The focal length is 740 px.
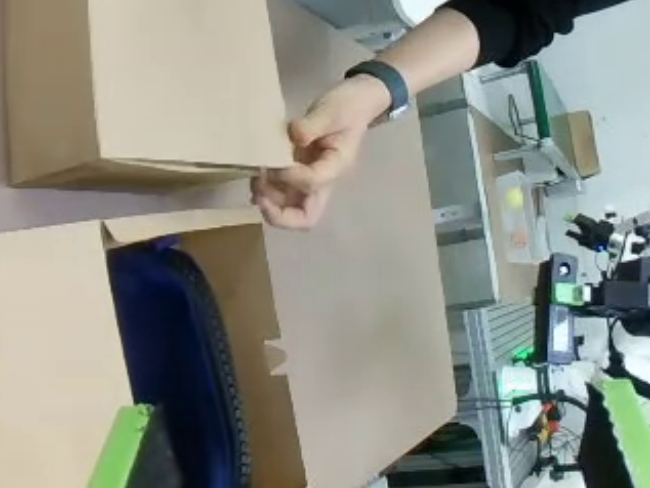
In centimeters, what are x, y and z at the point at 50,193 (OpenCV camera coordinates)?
(-19.1, -3.3, 49.3)

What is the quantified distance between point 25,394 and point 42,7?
0.241m

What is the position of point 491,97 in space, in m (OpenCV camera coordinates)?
(0.514, -0.454, 2.238)

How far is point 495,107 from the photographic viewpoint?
2270mm

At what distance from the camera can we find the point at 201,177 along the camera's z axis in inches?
22.60

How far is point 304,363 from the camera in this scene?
77.9cm

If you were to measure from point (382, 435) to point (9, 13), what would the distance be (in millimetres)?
684

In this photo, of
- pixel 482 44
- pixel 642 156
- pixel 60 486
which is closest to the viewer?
pixel 60 486

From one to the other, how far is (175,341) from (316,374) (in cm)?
33.2

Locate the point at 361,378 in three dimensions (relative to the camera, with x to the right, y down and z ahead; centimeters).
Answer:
(4.4, 16.5, 90.1)

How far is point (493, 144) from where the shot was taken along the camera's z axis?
7.101 ft

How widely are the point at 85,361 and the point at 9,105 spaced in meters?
0.183

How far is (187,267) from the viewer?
497mm

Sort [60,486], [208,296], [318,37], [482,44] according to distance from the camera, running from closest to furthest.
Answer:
[60,486]
[208,296]
[482,44]
[318,37]

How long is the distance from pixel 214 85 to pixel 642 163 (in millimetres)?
2803

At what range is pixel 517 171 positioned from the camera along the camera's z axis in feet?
7.596

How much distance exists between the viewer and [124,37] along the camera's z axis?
44.3cm

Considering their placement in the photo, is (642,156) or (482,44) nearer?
(482,44)

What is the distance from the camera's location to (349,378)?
0.869 meters

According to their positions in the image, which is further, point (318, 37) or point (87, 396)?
point (318, 37)

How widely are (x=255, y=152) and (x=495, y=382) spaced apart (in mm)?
1735

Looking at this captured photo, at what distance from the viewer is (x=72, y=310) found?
393 millimetres

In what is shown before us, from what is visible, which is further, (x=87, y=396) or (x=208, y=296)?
(x=208, y=296)
